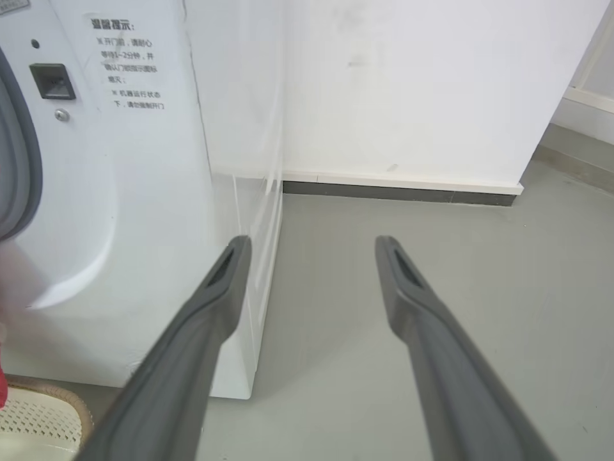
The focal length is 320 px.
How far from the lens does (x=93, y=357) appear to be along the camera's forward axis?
41.3 centimetres

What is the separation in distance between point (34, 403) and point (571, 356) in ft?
2.832

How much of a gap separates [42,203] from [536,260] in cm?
94.2

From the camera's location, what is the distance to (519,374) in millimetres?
553

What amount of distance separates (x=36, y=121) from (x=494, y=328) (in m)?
0.747

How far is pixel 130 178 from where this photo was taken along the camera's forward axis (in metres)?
0.223

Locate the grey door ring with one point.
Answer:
(19, 147)

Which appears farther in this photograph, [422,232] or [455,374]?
[422,232]

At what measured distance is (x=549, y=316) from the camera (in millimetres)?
643

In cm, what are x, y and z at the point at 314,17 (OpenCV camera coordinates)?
(1.5, -45.1, 65.6)

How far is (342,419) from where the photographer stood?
1.621 feet

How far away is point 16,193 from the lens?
260 millimetres

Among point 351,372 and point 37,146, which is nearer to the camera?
point 37,146

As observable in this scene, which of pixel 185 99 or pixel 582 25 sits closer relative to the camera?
pixel 185 99

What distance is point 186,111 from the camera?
190 mm

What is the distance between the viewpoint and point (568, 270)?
2.442ft

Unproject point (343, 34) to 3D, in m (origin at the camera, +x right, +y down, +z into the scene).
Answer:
(0.078, -0.425, 0.672)

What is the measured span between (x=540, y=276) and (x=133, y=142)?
33.70 inches
